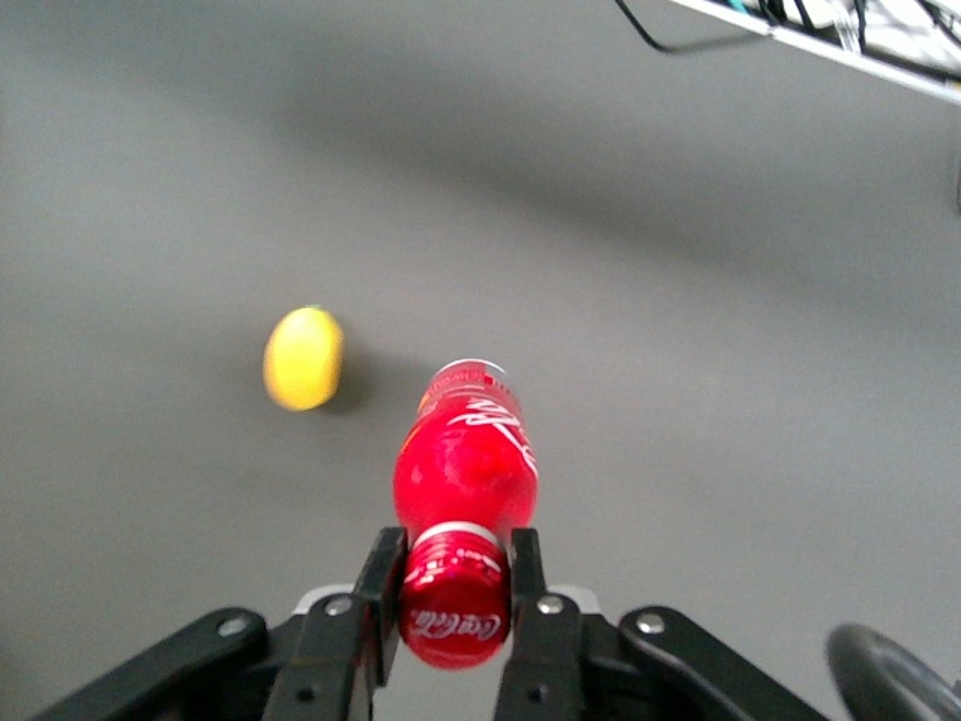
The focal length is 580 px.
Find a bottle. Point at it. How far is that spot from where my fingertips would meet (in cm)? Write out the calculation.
Where the fingertips would meet: pixel (450, 560), depth: about 15.5 cm
Bottle: pixel (466, 476), depth: about 17.0 cm
Ahead = object depth - fingertip depth = 17.0 - 15.5 = 1.5 cm
Right of the fingertips: about 0.4 cm
Down from the fingertips: about -1.9 cm
Total distance = sqrt(ahead^2 + right^2 + down^2) = sqrt(1.5^2 + 0.4^2 + (-1.9)^2) = 2.5 cm
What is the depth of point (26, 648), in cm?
52.1
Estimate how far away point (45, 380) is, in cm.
48.8
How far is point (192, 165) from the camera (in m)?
0.471
